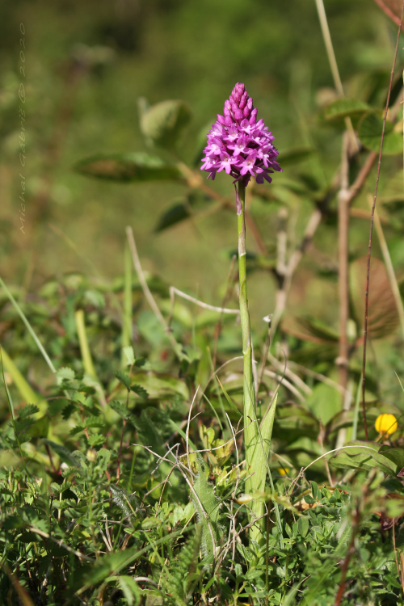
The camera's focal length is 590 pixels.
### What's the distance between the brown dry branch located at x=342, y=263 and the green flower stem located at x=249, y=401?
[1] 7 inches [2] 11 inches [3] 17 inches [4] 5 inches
1

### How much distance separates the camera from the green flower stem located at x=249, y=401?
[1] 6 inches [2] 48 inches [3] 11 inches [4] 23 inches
3

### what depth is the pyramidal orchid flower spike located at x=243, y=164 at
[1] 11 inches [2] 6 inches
1

